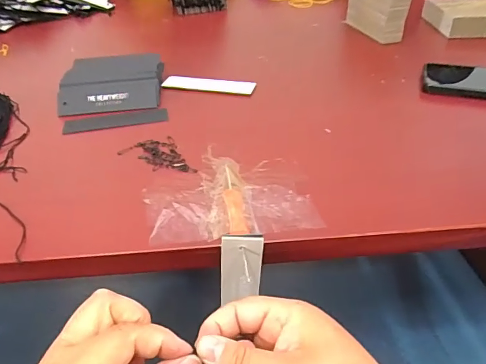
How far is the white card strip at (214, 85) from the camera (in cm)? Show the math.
Edge pixels: (163, 81), (254, 89)
Actual span ≈ 12.5 cm
Span in the image = √((254 − 163)² + (89 − 81)²) = 91 px
Focal length ≈ 410 px
Depth = focal length × actual span / span in the image = 410 × 12.5 / 91 = 56.3 cm
